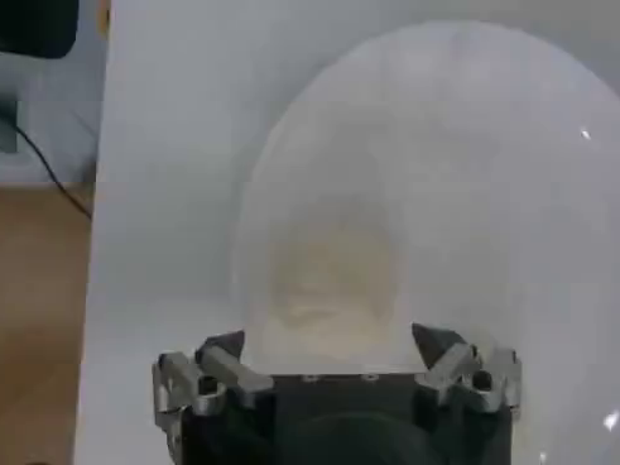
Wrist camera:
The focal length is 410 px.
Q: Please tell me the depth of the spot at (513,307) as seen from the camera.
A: 29.1 cm
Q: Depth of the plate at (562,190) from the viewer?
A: 29.5 cm
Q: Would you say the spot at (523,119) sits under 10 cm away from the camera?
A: no
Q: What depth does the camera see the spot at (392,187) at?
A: 27.5 cm
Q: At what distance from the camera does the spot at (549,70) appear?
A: 27.6 cm
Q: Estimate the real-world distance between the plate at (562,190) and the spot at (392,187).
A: 12.9 cm
